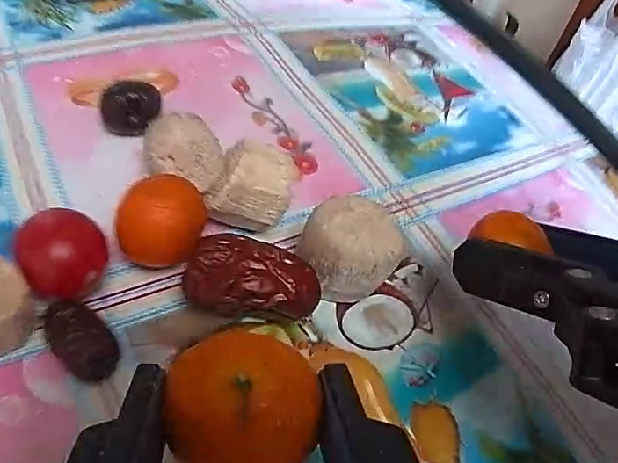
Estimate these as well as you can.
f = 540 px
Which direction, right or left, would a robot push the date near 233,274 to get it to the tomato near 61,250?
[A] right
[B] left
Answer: [B] left
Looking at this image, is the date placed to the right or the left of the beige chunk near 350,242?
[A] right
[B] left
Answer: [B] left
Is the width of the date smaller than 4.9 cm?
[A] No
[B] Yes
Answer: [B] Yes
